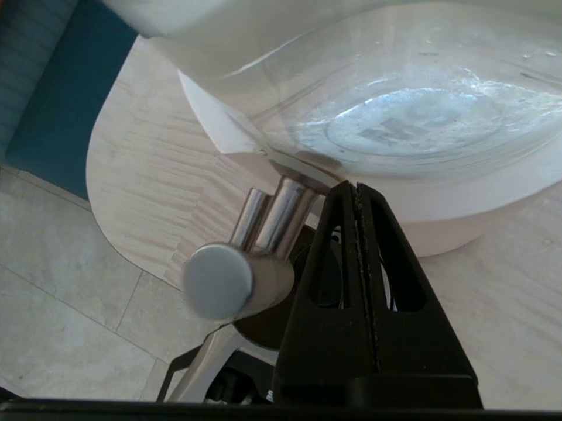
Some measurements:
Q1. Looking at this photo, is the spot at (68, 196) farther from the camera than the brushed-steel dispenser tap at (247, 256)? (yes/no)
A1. Yes.

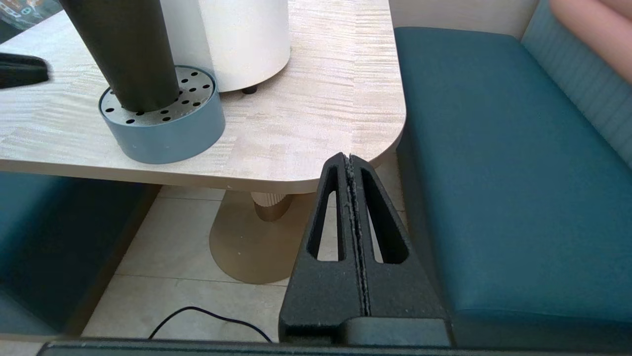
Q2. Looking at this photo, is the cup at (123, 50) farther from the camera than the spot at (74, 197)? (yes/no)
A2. No.

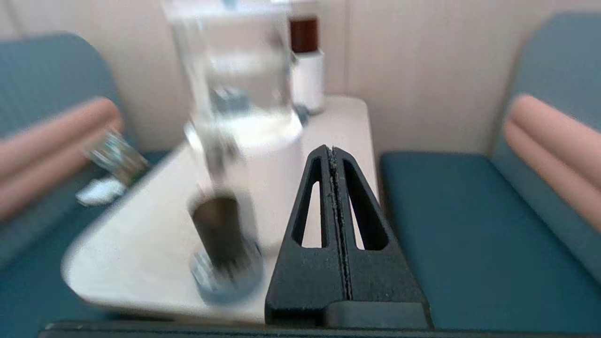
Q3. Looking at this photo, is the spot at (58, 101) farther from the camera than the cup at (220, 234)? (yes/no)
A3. Yes.

